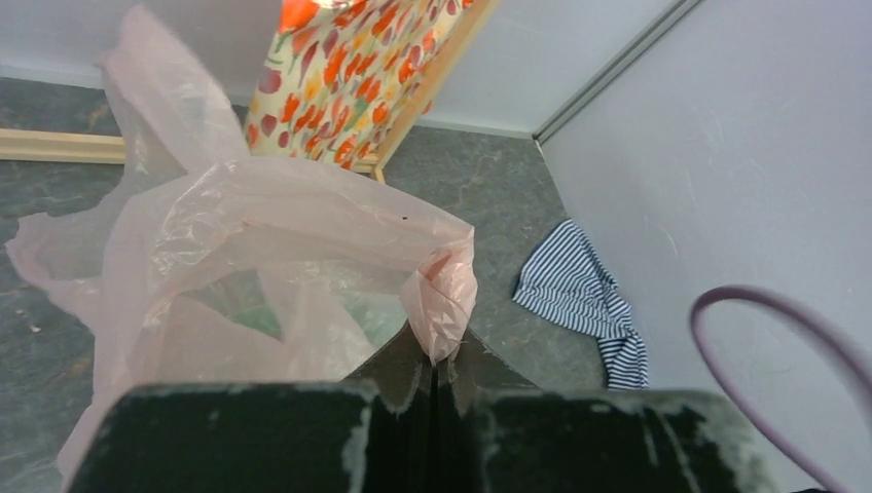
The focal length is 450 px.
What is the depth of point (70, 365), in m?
0.455
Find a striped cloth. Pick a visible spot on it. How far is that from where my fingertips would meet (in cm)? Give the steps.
Where the fingertips would meet: at (437, 303), depth ≈ 14.9 cm
Striped cloth: at (568, 288), depth ≈ 85.6 cm
Forward = object depth - fingertip depth = 85.6 - 14.9 = 70.7 cm
Right of the fingertips ≈ 24.3 cm
Down from the fingertips ≈ 5.9 cm
Distance = √(forward² + right² + down²) = √(70.7² + 24.3² + 5.9²) = 75.0 cm
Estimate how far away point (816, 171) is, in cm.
63.7
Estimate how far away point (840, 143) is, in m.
0.615
